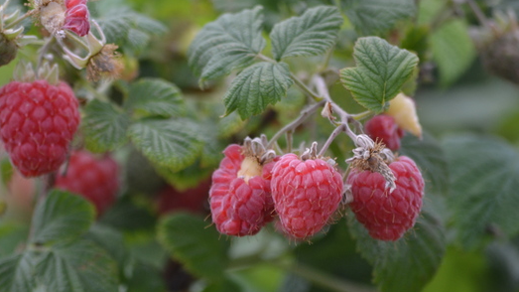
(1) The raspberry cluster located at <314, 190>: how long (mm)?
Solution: 53 millimetres
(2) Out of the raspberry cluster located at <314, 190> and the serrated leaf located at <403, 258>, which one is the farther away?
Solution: The serrated leaf
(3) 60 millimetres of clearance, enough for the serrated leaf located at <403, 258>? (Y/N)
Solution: Y
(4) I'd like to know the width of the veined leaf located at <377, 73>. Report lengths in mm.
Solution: 17 millimetres
